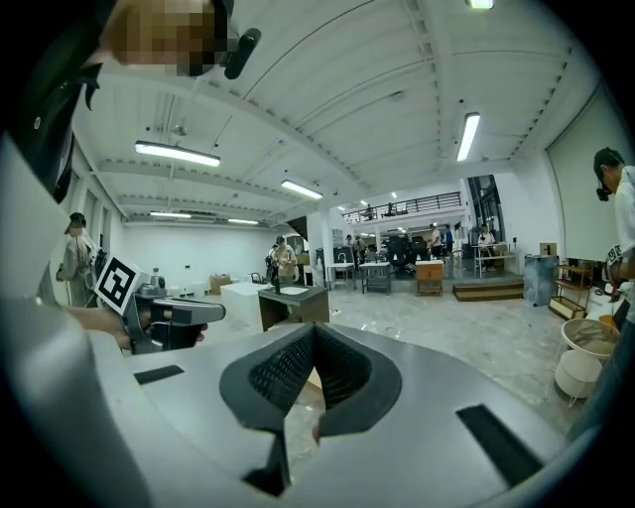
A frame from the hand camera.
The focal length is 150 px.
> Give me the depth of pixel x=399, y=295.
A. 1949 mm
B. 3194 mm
B.
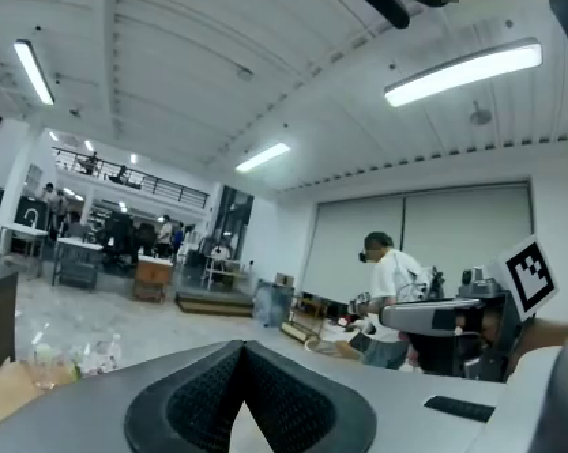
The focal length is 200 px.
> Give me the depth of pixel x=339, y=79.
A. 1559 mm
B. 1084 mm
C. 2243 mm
A.
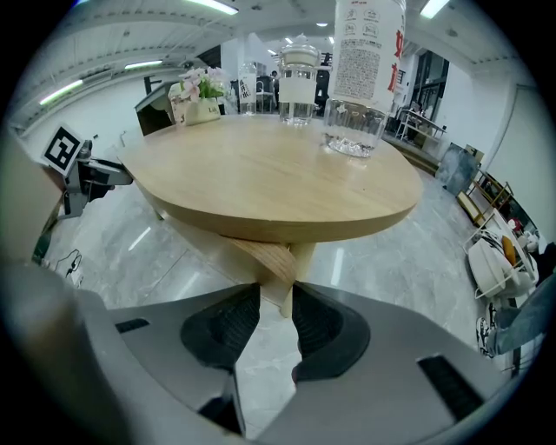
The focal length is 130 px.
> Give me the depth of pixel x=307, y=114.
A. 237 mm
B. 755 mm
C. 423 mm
A.
